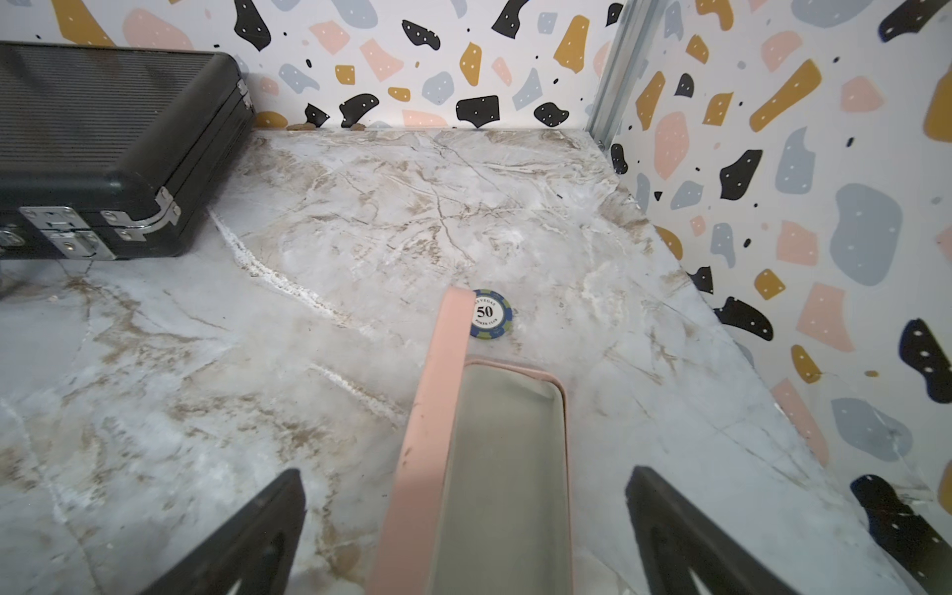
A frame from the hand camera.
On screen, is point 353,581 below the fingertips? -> yes
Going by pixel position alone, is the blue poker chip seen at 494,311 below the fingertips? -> no
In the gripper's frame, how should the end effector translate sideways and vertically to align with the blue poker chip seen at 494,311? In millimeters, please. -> 16 mm to the right; 30 mm down
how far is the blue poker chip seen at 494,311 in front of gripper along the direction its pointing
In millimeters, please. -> 151 mm
